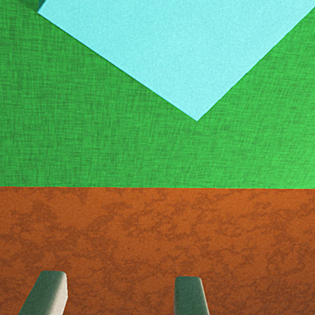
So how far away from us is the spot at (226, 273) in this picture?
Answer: approximately 228.8cm
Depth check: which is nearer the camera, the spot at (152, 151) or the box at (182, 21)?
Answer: the box at (182, 21)
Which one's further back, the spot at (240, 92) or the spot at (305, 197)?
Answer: the spot at (305, 197)
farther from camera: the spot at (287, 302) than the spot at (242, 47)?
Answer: yes
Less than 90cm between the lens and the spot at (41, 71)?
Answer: yes
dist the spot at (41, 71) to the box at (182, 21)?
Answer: approximately 15.6cm
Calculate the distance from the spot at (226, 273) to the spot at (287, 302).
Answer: approximately 58.5cm
